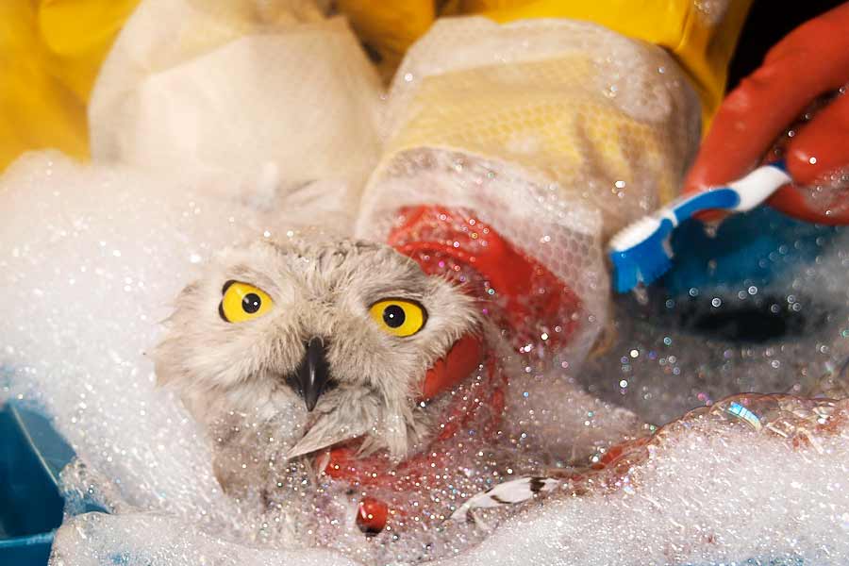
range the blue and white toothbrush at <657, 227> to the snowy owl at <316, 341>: 202 mm
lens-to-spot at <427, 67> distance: 660 mm
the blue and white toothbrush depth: 579 mm
